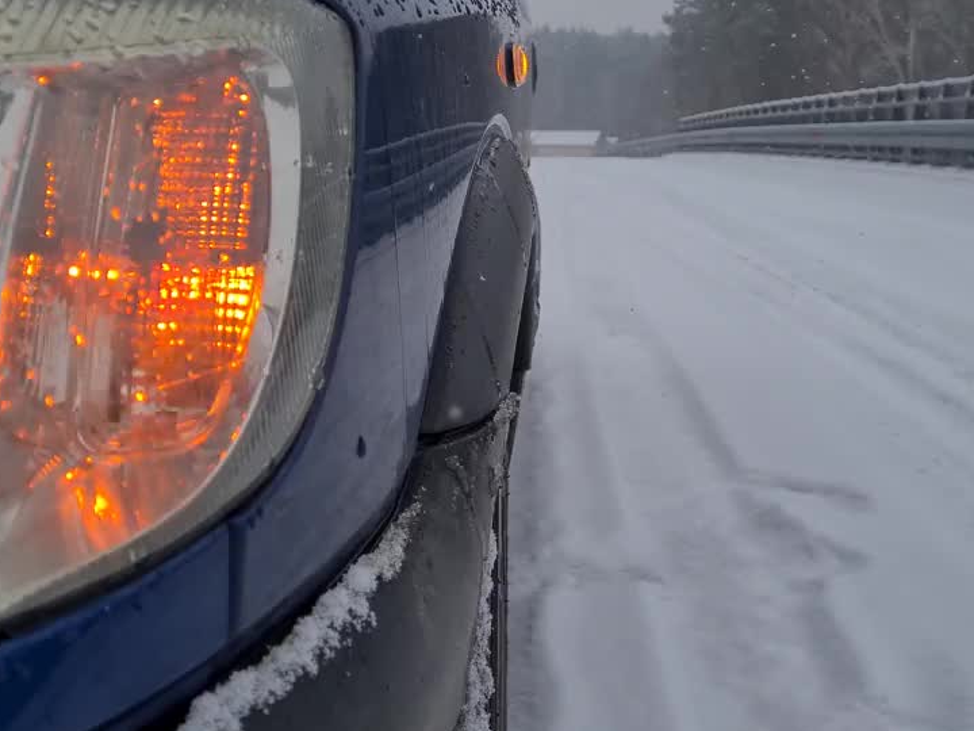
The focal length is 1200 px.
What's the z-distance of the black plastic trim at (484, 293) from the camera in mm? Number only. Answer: 1175
